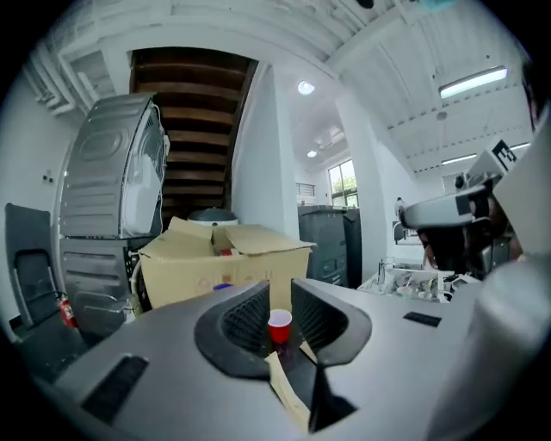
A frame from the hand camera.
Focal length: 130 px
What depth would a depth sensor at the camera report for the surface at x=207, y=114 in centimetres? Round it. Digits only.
110
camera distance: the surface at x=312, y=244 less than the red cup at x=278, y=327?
no
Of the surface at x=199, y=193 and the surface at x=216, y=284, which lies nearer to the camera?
surface at x=216, y=284
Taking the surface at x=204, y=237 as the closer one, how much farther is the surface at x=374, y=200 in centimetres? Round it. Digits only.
24
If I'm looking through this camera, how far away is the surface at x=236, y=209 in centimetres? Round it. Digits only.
180
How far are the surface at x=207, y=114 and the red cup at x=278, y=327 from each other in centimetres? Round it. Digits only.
182
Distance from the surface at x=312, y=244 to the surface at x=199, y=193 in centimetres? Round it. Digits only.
194
